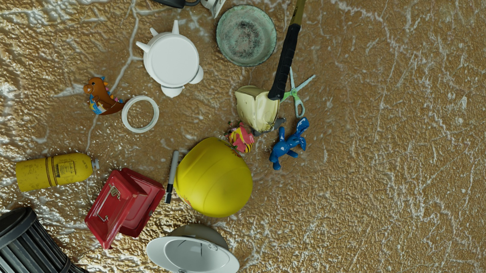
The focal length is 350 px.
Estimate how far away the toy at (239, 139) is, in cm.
98.2
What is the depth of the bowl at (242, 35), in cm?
89.3
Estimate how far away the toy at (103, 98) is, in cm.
81.9
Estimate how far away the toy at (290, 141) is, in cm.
104.8
